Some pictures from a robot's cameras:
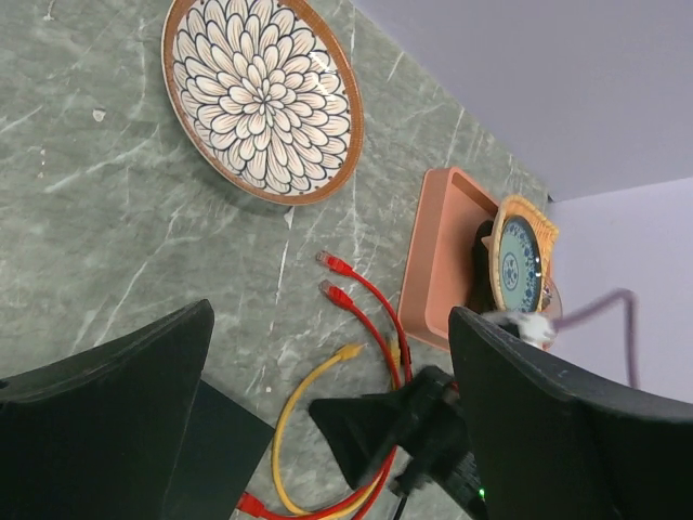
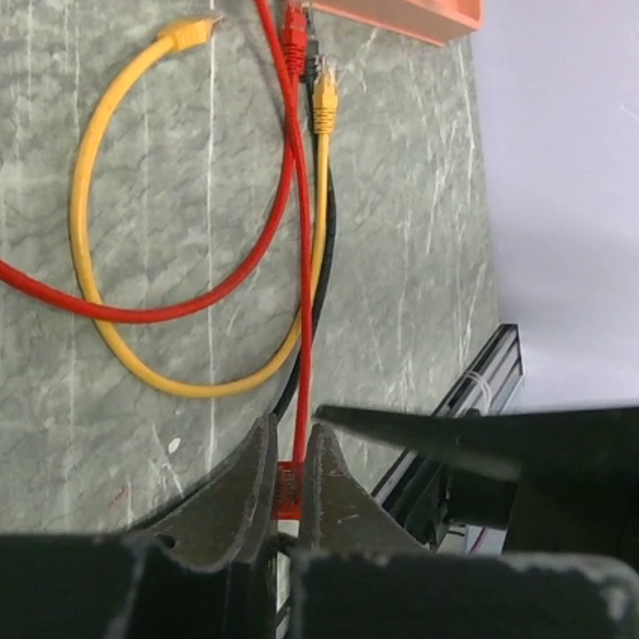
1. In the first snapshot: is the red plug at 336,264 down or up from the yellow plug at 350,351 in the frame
up
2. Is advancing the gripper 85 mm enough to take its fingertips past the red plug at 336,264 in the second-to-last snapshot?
no
